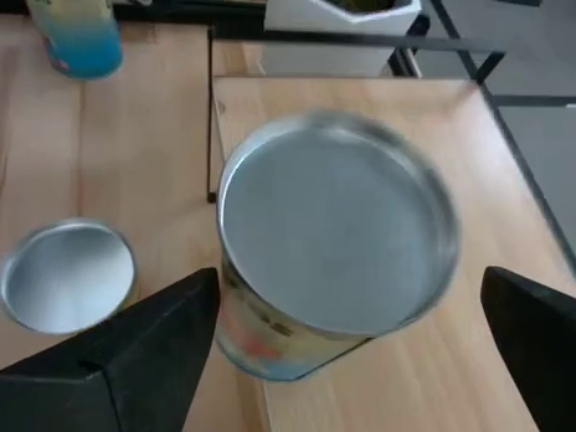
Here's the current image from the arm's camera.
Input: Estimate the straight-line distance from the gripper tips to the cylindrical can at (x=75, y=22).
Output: 37.5 cm
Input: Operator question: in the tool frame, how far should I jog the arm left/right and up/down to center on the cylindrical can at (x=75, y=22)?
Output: left by 22.3 cm, then up by 9.5 cm
